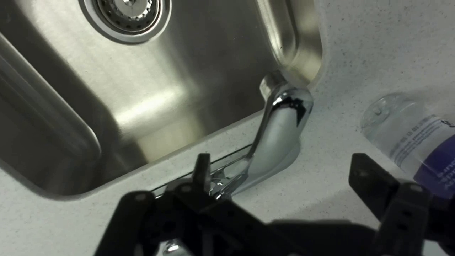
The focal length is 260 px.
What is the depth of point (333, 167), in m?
0.403
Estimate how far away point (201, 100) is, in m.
0.449
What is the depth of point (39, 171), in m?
0.335
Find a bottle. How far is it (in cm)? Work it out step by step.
Pixel: (410, 133)
Edges: (399, 167), (436, 115)
Apparent span = sqrt((436 - 399)^2 + (167 - 115)^2) = 64 px
Physical span: about 7.4 cm
Distance = focal length * physical span / apparent span = 260 * 7.4 / 64 = 30.1 cm
